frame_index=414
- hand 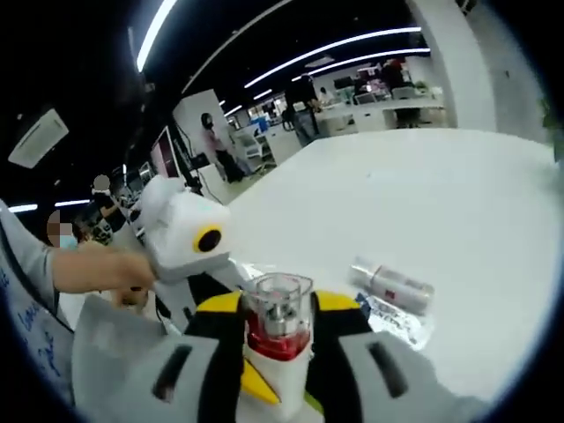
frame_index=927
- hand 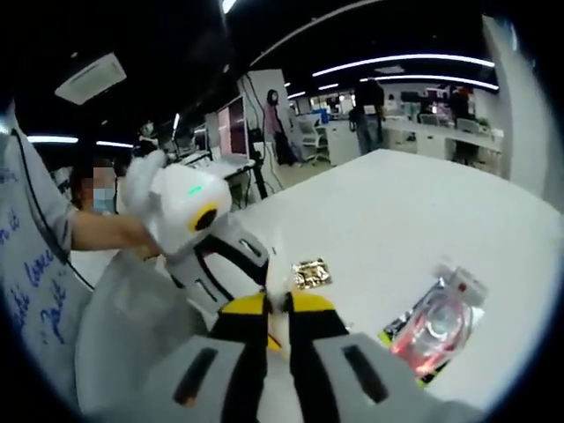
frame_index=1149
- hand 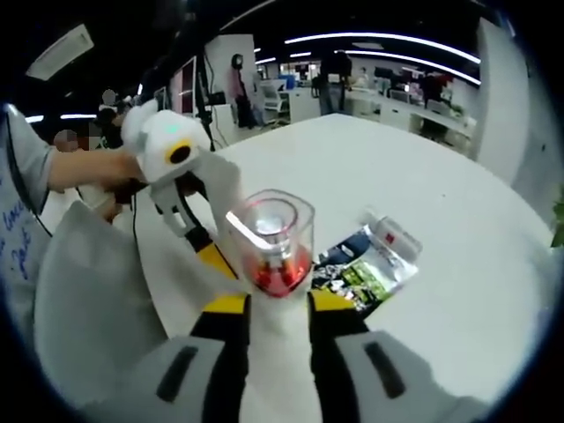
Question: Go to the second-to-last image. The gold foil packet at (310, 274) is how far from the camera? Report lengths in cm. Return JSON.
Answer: {"estimate_cm": 31.2}

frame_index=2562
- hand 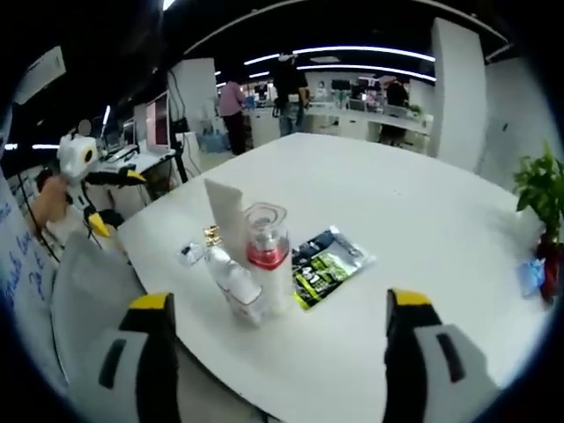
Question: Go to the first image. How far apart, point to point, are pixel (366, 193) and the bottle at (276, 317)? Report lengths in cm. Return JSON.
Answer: {"estimate_cm": 39.6}

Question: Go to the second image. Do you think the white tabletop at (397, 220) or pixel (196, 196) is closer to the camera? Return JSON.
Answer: {"estimate": "pixel (196, 196)"}

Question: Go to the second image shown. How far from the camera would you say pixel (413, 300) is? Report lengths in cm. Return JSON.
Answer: {"estimate_cm": 20.1}

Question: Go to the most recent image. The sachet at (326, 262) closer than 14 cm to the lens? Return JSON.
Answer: {"estimate": false}

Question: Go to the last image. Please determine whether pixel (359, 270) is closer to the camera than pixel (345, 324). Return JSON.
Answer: {"estimate": false}

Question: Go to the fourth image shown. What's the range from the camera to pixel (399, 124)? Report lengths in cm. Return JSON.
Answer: {"estimate_cm": 177.3}

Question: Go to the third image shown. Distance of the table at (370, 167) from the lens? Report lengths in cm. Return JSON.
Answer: {"estimate_cm": 44.9}

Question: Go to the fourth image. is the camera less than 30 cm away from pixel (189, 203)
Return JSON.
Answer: {"estimate": false}

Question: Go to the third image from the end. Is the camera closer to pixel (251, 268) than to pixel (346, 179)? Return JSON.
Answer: {"estimate": true}

